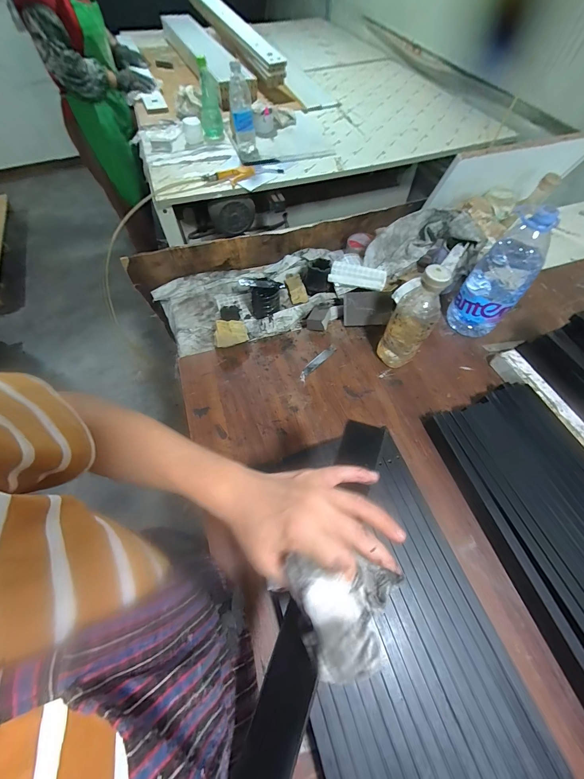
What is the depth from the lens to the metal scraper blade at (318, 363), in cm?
61.2
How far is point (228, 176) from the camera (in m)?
0.90
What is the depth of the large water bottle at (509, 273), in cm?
56.2
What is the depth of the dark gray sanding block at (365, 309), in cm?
64.0
